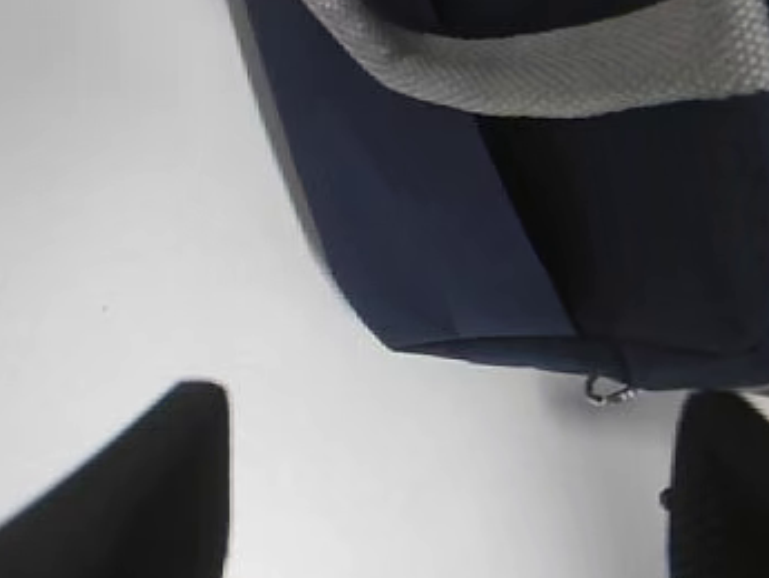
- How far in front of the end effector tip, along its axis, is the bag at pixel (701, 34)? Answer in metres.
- Approx. 0.058 metres
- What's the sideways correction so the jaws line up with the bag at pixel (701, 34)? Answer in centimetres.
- 3.5 centimetres right
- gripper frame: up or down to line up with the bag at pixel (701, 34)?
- Up
